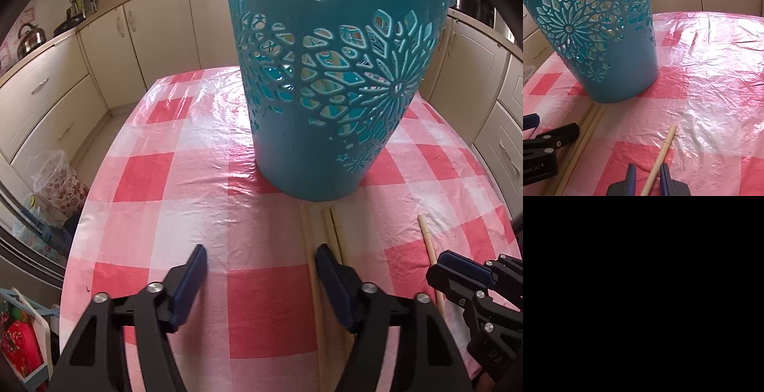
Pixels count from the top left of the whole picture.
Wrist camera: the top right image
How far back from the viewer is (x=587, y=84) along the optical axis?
184 millimetres

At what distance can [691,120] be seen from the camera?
0.500 feet

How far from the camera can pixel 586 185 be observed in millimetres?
129

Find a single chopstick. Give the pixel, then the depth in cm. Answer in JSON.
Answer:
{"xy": [663, 150], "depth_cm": 13.8}

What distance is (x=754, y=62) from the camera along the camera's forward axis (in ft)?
0.625

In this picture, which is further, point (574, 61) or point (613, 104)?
point (613, 104)

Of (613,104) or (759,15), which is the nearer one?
(613,104)

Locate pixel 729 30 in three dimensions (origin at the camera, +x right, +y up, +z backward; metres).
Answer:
(0.148, 0.125, -0.262)

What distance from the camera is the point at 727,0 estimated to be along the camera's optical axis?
0.820 m

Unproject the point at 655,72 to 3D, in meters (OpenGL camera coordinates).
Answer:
(0.014, 0.030, -0.204)

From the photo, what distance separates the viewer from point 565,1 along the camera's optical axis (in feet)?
0.349

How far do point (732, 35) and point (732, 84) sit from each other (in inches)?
4.99

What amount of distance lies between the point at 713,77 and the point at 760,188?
0.131 meters

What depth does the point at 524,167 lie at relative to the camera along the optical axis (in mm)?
87

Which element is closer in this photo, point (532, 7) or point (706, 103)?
point (532, 7)

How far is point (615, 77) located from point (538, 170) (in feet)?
0.367

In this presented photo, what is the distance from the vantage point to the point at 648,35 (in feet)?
0.555

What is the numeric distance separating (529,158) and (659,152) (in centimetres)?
10.1
